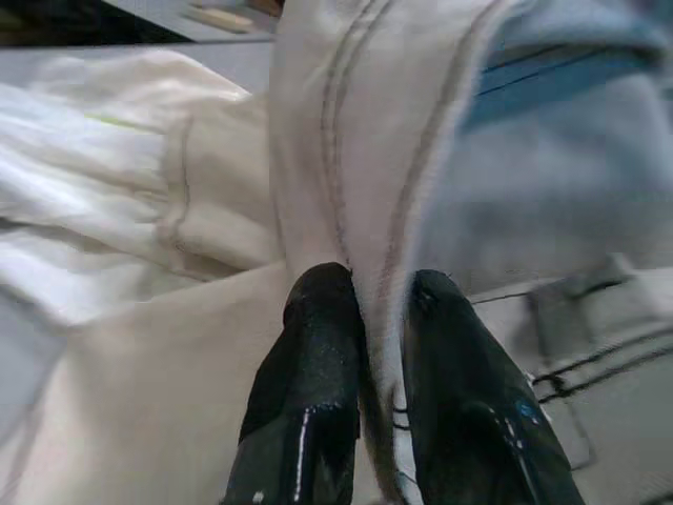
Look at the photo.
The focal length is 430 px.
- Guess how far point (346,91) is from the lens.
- Approximately 10.5 cm.
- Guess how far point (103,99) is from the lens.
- Approximately 28.2 cm.
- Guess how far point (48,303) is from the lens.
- Approximately 17.3 cm.
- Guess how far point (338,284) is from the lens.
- Approximately 7.6 cm.
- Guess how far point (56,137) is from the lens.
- Approximately 24.0 cm.
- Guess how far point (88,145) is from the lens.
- Approximately 24.1 cm.
